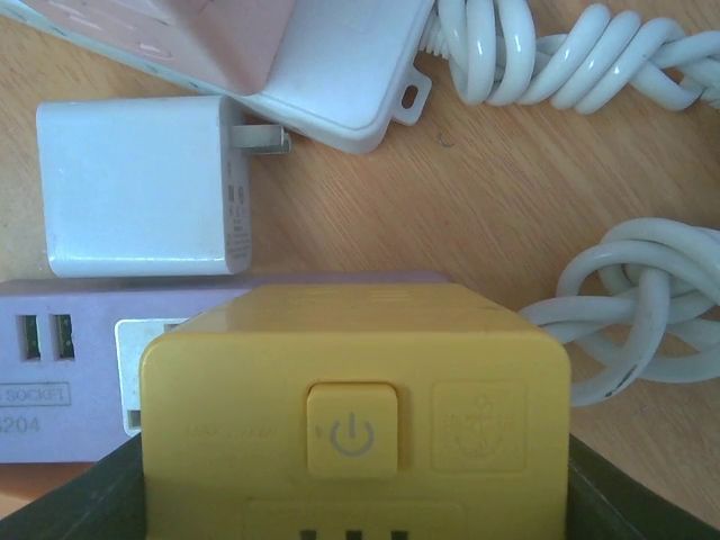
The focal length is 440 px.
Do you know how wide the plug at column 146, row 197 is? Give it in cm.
5cm
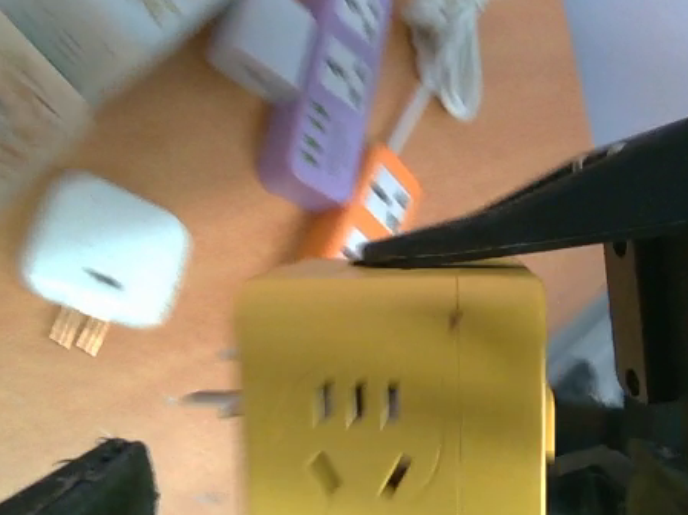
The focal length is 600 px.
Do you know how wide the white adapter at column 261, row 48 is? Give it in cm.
5cm
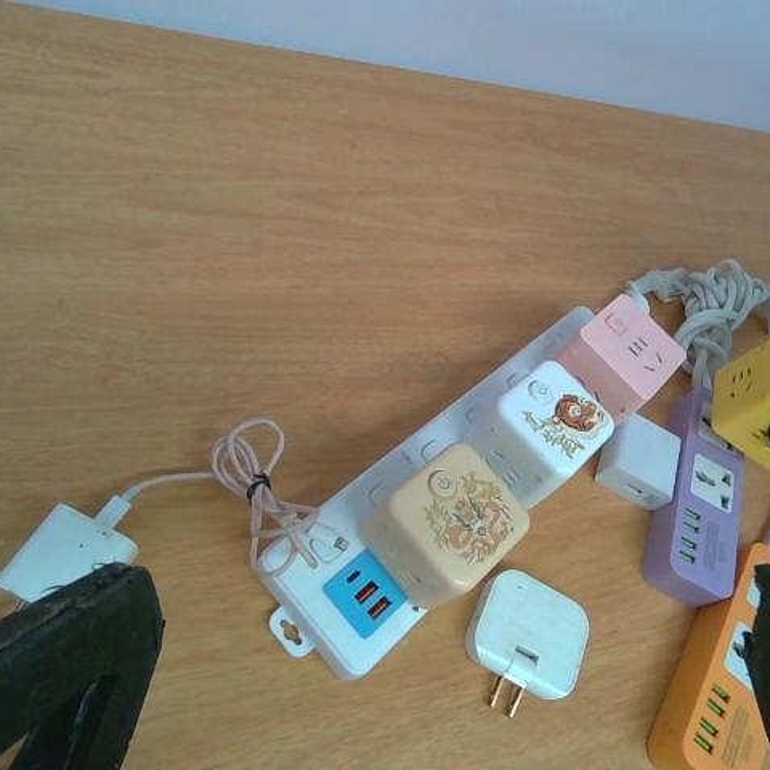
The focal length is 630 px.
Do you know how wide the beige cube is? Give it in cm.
7cm
